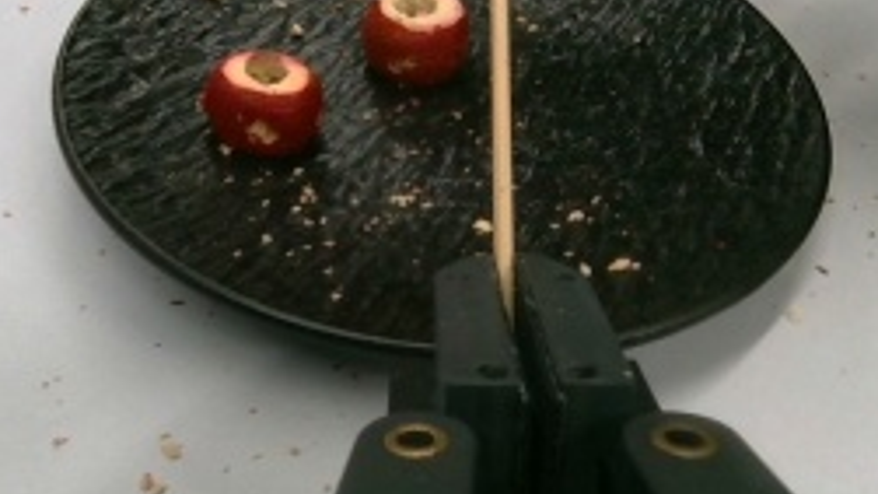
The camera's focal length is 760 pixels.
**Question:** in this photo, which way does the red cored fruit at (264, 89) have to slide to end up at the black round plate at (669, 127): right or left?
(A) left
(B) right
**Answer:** B

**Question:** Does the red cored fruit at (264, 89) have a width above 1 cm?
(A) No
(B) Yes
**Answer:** B

